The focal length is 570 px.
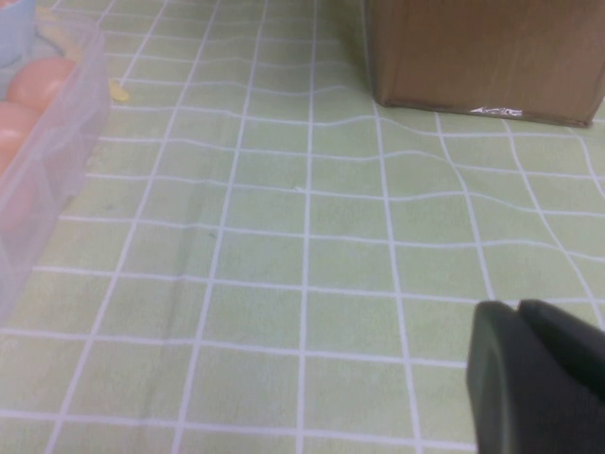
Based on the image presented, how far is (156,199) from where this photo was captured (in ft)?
1.125

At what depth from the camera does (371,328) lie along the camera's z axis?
0.278 meters

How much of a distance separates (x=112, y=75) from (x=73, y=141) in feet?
0.504

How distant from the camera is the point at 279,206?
0.344 m

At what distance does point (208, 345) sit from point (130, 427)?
49mm

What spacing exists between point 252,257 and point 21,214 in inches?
4.51

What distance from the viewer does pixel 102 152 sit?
0.375 m

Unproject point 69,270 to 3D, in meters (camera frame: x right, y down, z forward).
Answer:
(-0.116, 0.019, 0.297)

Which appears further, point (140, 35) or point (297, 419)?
point (140, 35)

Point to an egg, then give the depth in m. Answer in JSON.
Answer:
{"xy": [38, 80], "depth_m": 0.354}

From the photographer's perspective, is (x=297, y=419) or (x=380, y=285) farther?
(x=380, y=285)

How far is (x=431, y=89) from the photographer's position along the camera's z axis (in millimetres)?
424

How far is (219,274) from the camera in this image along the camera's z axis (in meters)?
0.300

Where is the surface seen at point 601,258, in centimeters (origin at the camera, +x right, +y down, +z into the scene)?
(17.3, 1.4, 32.5)

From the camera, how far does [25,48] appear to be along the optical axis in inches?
17.00

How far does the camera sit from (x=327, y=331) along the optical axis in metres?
0.276

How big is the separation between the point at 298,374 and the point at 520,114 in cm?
28.4

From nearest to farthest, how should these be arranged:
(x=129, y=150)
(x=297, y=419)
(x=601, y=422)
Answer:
1. (x=601, y=422)
2. (x=297, y=419)
3. (x=129, y=150)
